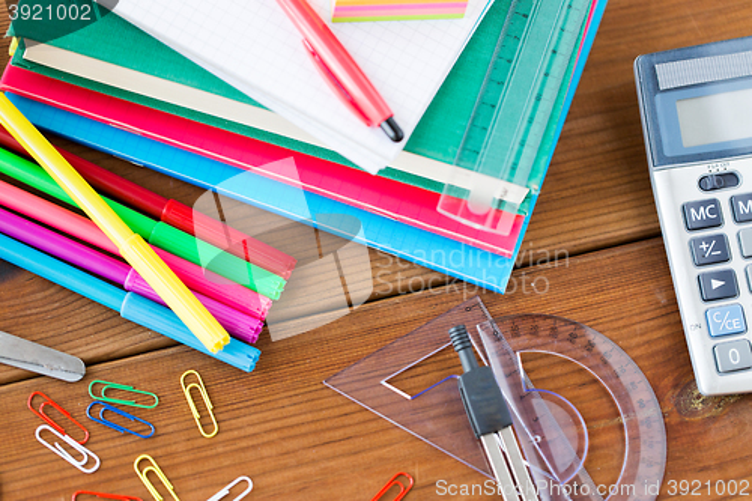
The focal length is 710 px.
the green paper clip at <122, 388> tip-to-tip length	3 centimeters
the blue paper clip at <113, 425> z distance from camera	27 centimeters
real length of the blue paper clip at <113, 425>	3 centimeters
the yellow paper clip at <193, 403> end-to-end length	3 centimeters
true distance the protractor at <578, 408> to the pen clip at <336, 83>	15 centimeters
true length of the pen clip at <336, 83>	4 centimeters
